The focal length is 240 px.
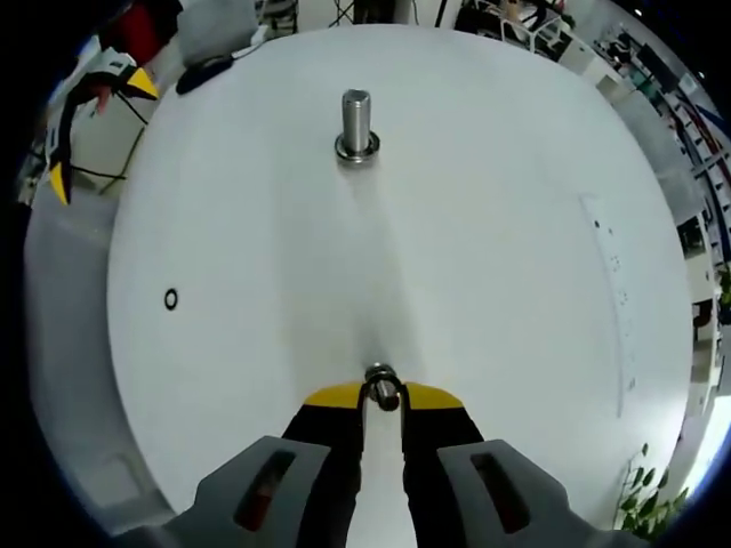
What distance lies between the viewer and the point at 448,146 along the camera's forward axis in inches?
7.66

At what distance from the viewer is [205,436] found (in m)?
0.133

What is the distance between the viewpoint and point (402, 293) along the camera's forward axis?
16.5cm

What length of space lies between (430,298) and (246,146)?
0.218 metres

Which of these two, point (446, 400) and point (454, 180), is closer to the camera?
point (446, 400)

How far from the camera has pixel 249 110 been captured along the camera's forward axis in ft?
0.650

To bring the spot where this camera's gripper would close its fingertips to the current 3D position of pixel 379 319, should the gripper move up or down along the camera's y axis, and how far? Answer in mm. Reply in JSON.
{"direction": "up", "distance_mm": 35}

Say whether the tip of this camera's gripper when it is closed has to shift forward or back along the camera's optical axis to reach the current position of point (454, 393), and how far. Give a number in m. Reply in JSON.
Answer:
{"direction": "forward", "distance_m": 0.027}

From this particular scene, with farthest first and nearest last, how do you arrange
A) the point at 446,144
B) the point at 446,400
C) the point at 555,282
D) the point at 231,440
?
the point at 446,144 > the point at 555,282 > the point at 231,440 > the point at 446,400

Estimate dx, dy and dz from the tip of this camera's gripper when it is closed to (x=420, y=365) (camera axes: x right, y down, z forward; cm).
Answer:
(2.7, -0.3, 3.0)

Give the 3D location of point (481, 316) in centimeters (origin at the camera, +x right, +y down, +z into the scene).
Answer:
(7.8, 2.7, 16.5)

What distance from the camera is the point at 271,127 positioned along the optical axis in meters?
0.192

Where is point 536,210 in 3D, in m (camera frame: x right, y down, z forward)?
(0.154, -0.066, 0.187)

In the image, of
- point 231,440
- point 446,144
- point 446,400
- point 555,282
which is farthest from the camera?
point 446,144

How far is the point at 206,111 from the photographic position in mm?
200

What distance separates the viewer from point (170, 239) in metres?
0.165

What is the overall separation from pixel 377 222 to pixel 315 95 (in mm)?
176

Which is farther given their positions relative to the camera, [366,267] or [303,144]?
[303,144]

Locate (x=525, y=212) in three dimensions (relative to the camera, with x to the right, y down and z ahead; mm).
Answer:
(139, -61, 185)

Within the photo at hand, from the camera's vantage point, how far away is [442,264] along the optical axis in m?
0.171

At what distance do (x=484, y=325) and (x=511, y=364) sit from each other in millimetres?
40

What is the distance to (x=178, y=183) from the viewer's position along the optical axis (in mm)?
177

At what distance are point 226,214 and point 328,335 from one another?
13.2 cm

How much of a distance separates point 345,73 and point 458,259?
0.260 m

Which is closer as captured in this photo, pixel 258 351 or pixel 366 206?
pixel 258 351

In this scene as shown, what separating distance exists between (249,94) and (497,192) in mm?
307

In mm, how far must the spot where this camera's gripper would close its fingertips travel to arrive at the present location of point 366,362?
32
